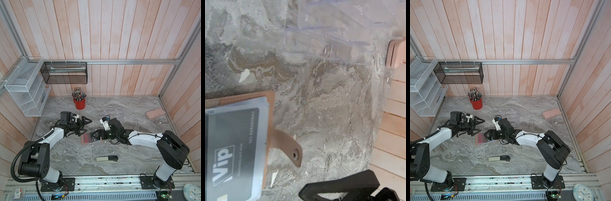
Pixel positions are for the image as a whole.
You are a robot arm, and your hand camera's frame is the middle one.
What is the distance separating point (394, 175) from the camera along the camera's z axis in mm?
760

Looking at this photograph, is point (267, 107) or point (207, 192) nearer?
point (207, 192)

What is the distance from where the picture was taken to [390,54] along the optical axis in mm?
532

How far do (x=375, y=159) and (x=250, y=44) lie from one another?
0.737 metres

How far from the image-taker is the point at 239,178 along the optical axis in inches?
8.00

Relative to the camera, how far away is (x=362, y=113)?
494mm

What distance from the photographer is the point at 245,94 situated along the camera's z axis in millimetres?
193

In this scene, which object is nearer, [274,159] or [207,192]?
[207,192]

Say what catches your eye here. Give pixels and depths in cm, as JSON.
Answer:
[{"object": "card holder", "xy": [249, 98], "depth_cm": 19.8}]

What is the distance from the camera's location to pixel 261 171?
0.741 feet

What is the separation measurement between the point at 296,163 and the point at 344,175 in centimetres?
32.8

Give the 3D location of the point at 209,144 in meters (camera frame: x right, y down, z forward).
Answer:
(-0.070, 0.031, 0.173)

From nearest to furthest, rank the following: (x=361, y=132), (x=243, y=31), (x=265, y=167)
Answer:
(x=243, y=31)
(x=265, y=167)
(x=361, y=132)

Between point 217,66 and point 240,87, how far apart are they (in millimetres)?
28

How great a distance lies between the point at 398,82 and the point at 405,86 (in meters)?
0.030

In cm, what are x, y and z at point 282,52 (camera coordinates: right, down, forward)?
(-2.1, -4.4, 21.8)

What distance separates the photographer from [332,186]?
0.188 m

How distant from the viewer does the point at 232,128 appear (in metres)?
0.187
